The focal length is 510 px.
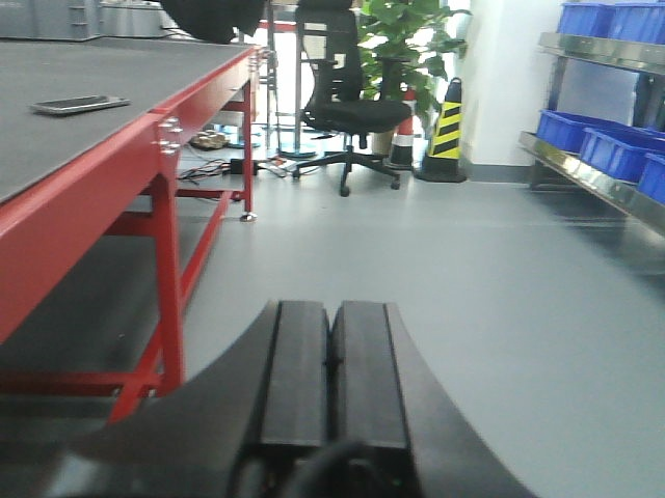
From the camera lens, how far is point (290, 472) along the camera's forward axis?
78mm

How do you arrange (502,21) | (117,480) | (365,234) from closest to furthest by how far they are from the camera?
(117,480) → (365,234) → (502,21)

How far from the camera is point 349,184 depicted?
10.387 ft

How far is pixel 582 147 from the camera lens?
2498 mm

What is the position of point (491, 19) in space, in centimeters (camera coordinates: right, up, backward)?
(101.8, 122.7, -308.7)

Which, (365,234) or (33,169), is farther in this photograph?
(365,234)

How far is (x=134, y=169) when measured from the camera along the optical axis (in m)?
0.780

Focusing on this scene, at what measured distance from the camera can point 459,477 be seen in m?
0.070

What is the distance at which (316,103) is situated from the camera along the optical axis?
2934mm

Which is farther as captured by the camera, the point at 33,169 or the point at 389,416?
the point at 33,169

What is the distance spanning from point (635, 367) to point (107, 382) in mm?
1506

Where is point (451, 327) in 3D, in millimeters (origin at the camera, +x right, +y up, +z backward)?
(438, -357, -1732)

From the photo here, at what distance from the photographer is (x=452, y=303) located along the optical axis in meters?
1.878

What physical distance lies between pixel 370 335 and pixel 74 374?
1321 millimetres

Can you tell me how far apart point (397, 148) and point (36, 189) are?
10.306ft

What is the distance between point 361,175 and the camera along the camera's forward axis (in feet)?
10.874

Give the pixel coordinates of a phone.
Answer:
(79, 104)

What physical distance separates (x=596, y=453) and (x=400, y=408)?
143.1cm
